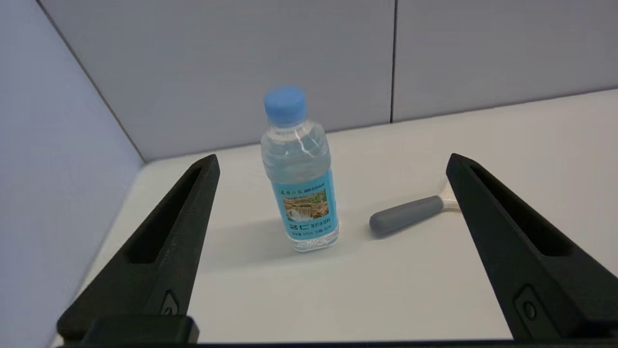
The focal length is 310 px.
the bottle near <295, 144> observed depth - 9.9 in
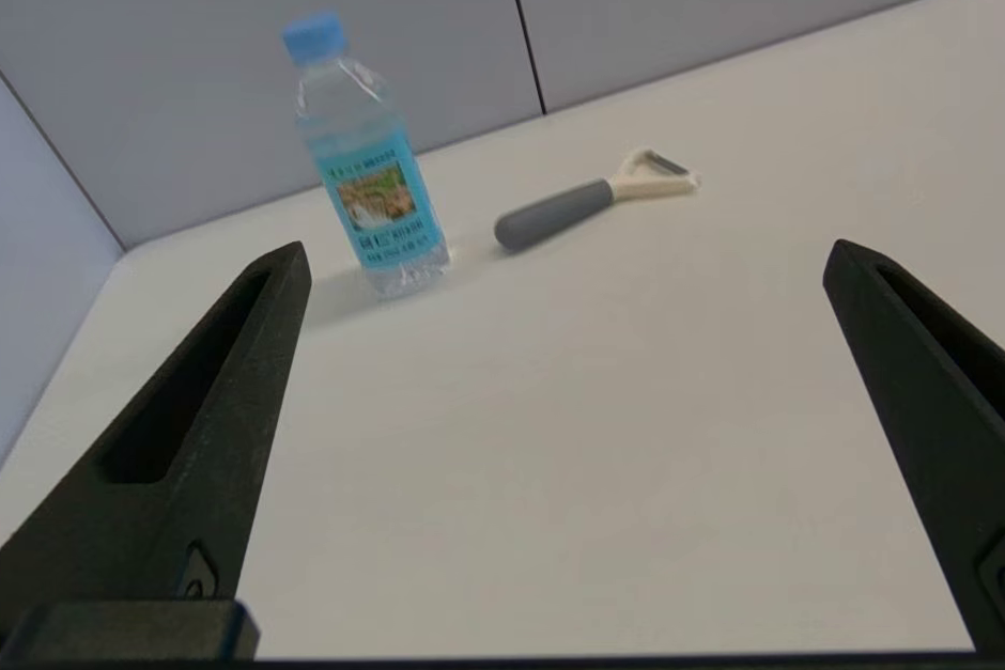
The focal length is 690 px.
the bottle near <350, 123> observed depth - 15.2 in
